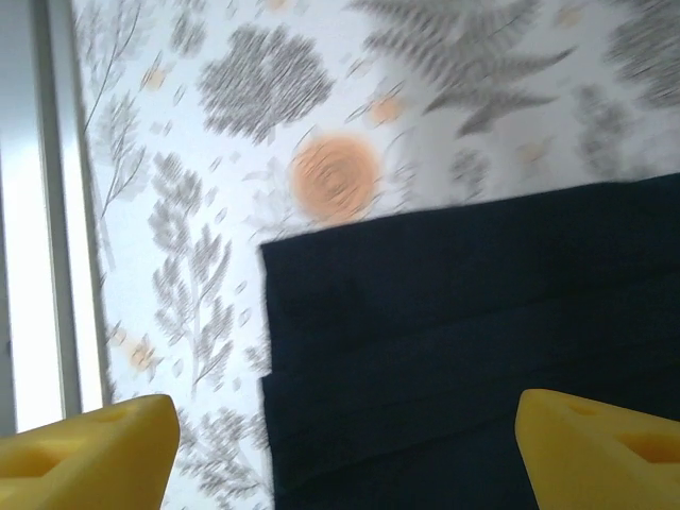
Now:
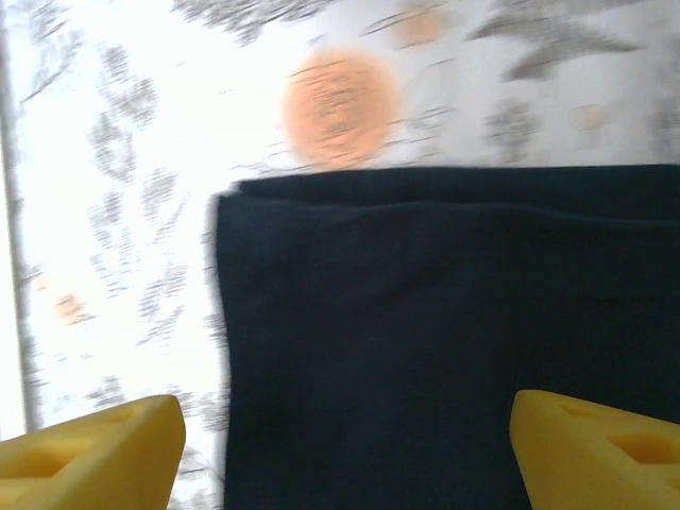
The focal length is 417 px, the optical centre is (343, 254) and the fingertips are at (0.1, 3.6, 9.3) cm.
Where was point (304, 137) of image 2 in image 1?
[310, 201]
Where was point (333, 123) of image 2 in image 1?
[330, 187]
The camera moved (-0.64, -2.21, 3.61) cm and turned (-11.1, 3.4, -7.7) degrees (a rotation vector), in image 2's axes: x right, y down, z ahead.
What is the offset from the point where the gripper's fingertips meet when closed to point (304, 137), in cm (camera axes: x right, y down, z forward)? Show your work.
Same point in image 1: (310, 201)
Lens distortion: small
Corrected for the turn = (310, 201) rotated by (11.1, -3.4, 7.7) degrees = (296, 109)
Disparity in y = 109 - 137 = -28 px
Pixels from centre = 109 - 254 = -145 px
Depth = (focal length * move down - pixels from centre * move ahead) / disparity = (417 * (-2.21) - (-145) * 3.61) / (-28) = (-921.57 - (-523.45)) / (-28) = -398.12 / (-28) = 14.2 cm
Right of the camera = (x - centre x) * depth / focal length = (304 - 343) * 14.2 / 417 = -1.3 cm
Down from the camera = (y - centre y) * depth / focal length = (137 - 254) * 14.2 / 417 = -4.0 cm
From the fingertips = (right, down, depth) - fingertips = (-1.3, -4.0, 14.2) - (0.1, 3.6, 9.3) = (-1.4, -7.6, 4.9) cm
Between the fingers? no
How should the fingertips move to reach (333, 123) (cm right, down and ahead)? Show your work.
Same point in image 1: (330, 187)
Lens distortion: small
Corrected for the turn = (330, 187) rotated by (11.1, -3.4, 7.7) degrees = (319, 97)
Disparity in y = 97 - 123 = -26 px
Pixels from centre = 97 - 254 = -157 px
Depth = (focal length * move down - pixels from centre * move ahead) / disparity = (417 * (-2.21) - (-157) * 3.61) / (-26) = (-921.57 - (-566.77)) / (-26) = -354.8 / (-26) = 13.6 cm
Right of the camera = (x - centre x) * depth / focal length = (333 - 343) * 13.6 / 417 = -0.3 cm
Down from the camera = (y - centre y) * depth / focal length = (123 - 254) * 13.6 / 417 = -4.3 cm
From the fingertips = (right, down, depth) - fingertips = (-0.3, -4.3, 13.6) - (0.1, 3.6, 9.3) = (-0.4, -7.9, 4.3) cm
Between the fingers? no
